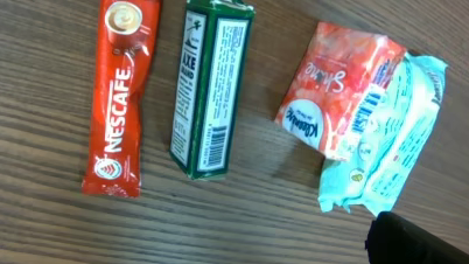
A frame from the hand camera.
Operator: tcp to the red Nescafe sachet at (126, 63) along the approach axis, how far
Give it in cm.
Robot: 11.2 cm
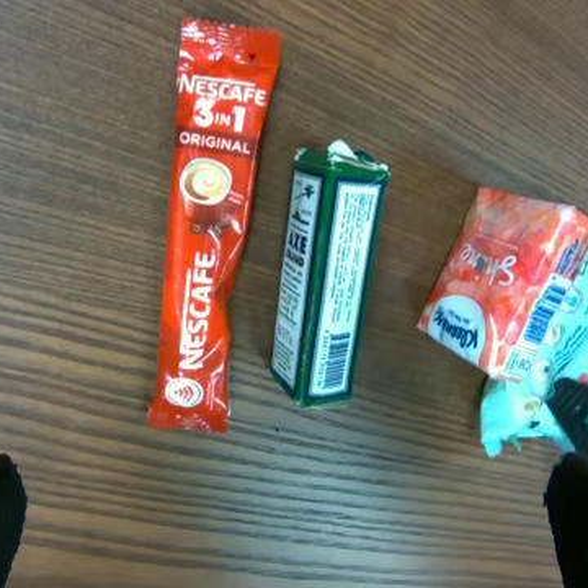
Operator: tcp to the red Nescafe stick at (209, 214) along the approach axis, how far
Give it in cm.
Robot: 11.5 cm
